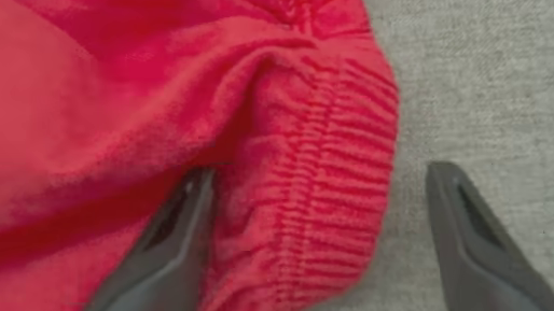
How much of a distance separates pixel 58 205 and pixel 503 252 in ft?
0.253

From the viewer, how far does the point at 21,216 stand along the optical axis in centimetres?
9.9

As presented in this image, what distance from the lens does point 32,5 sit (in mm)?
120

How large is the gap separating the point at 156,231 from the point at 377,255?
44 mm

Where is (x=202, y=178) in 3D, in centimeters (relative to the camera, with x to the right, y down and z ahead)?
(-1.4, 0.4, 10.2)

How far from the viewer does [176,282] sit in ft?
0.280

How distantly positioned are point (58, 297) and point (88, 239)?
0.012m

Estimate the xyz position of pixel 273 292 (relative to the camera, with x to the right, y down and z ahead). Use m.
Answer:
(-0.001, 0.024, 0.096)

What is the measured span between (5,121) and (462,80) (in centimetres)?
9.6

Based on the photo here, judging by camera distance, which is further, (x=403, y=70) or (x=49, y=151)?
(x=403, y=70)

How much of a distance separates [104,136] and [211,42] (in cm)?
3.1

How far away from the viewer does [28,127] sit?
0.100 metres

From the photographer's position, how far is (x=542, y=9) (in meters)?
0.125

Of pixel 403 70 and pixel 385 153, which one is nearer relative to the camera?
pixel 385 153

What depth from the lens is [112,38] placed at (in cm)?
12.4

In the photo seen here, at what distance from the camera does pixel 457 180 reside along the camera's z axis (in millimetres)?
99

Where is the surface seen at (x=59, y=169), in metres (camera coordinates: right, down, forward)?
(-0.038, 0.002, 0.096)

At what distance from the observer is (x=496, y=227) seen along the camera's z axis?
0.088 meters

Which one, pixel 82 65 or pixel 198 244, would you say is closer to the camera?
pixel 198 244

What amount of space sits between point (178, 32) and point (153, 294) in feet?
0.216

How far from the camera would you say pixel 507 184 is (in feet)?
0.352
